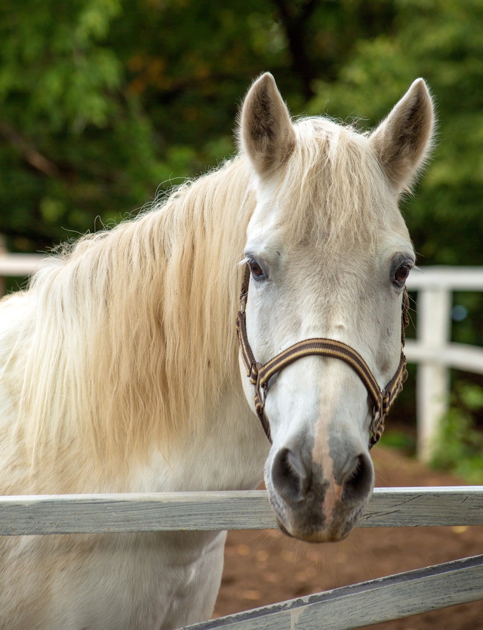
camera to the spot at pixel column 103, row 409 distance pls 1.53 m
Is the distance from the camera to the spot at pixel column 46, row 475 greater than the distance to the spot at pixel column 44, row 12? No
Along the viewing direction, how far away is the white fence post @ column 431, row 369? 4.06 m
How far is it from the white fence post @ column 431, row 369 over to the spot at pixel column 378, row 96? 1.52 m
Now find how far the spot at pixel column 103, row 409 is from the spot at pixel column 46, row 475. 0.15 m
